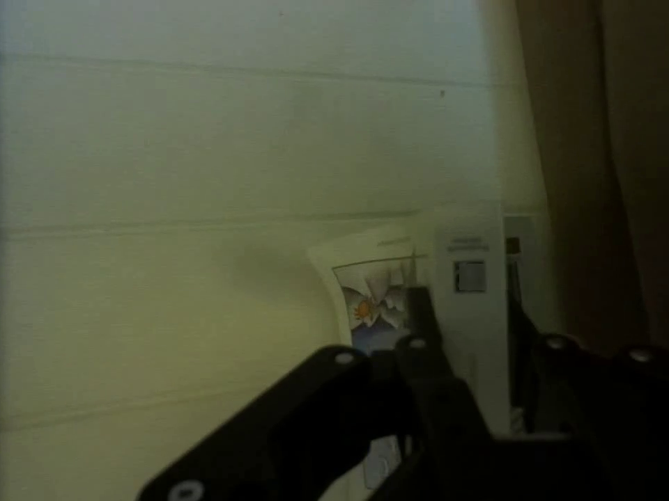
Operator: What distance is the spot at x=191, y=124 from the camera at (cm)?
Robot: Estimated at 26.2 cm.
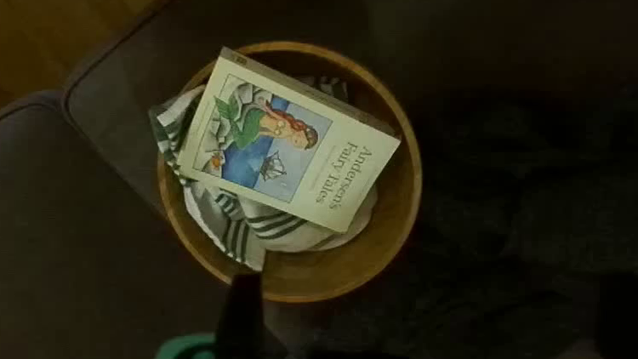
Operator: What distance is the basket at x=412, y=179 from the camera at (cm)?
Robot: Estimated at 63.3 cm.
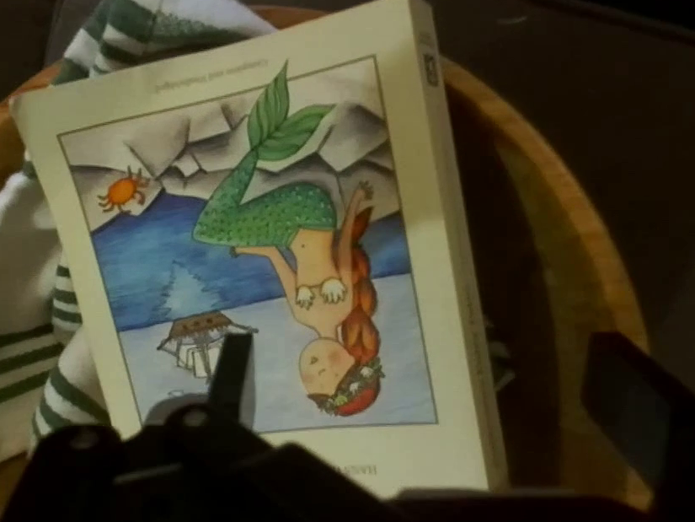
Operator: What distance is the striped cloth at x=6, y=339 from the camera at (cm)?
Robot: Estimated at 25.7 cm.
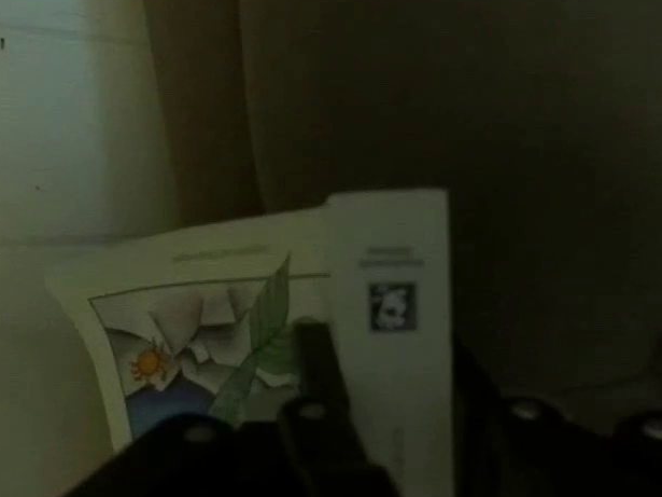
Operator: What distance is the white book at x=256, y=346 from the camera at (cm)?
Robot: Estimated at 17.8 cm.
